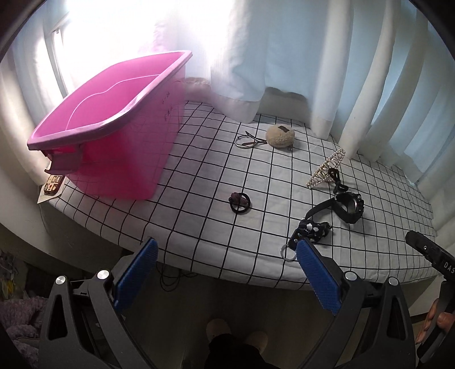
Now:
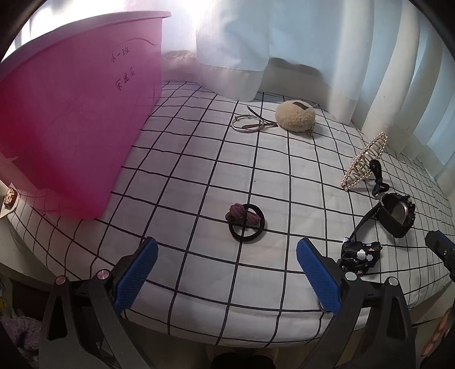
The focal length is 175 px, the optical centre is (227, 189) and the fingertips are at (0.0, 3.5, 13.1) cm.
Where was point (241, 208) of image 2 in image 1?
[237, 195]
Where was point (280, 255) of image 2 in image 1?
[259, 222]
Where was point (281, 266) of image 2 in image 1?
[259, 228]
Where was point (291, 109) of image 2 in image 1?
[276, 132]
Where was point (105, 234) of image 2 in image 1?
[155, 209]
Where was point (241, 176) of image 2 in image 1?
[239, 177]
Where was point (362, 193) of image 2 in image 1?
[323, 191]
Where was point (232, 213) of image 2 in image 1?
[232, 197]
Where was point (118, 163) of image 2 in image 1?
[161, 166]
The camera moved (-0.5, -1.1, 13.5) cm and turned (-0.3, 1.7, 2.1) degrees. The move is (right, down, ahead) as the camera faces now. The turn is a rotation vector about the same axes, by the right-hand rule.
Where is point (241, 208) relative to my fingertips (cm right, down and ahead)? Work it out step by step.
In image 1: (237, 195)
Lens distortion: too large to triangulate
Depth ≈ 16.4 cm
Right of the camera = (x - centre x) · depth / focal length = (241 - 227) · 16.4 / 175 = 1.3 cm
Down from the camera = (y - centre y) · depth / focal length = (208 - 189) · 16.4 / 175 = 1.8 cm
From the fingertips = (right, down, depth) - fingertips = (1.3, 1.8, 16.4) - (0.0, 3.5, 13.1) = (1.3, -1.7, 3.3) cm
Is that point where the fingertips would close? no
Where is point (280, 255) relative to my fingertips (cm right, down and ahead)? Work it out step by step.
In image 1: (259, 222)
Lens distortion: too large to triangulate
Depth ≈ 15.4 cm
Right of the camera ≈ 5.1 cm
Down from the camera ≈ 6.3 cm
From the fingertips = (right, down, depth) - fingertips = (5.1, 6.3, 15.4) - (0.0, 3.5, 13.1) = (5.1, 2.8, 2.3) cm
Is that point where the fingertips would close? no
